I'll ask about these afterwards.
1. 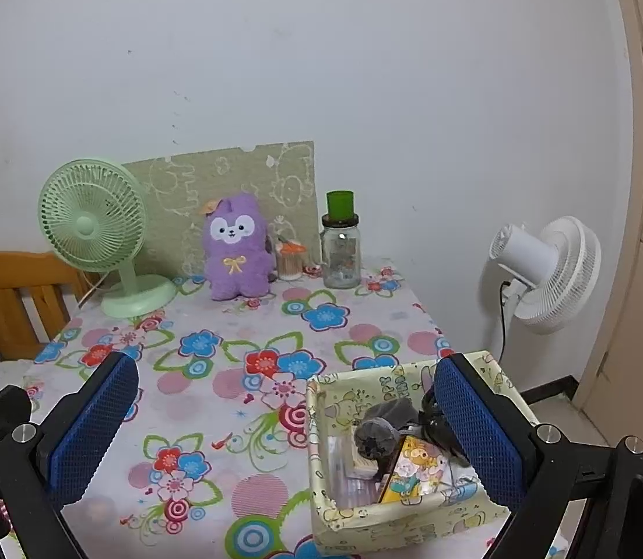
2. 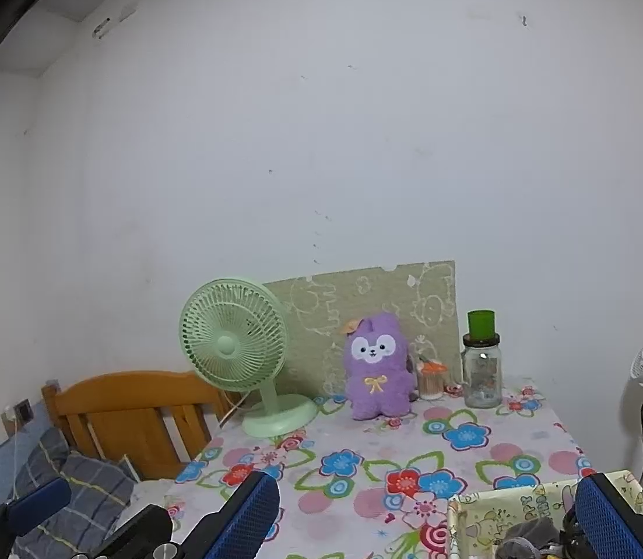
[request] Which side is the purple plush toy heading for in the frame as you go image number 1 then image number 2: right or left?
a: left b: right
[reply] b: right
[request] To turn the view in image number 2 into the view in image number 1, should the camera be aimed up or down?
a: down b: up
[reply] a: down
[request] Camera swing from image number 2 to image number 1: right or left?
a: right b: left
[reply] a: right
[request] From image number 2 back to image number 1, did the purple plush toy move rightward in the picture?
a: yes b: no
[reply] b: no
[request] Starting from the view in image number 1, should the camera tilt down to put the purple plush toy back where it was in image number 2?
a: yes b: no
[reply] b: no
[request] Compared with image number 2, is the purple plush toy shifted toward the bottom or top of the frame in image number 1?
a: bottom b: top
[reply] b: top
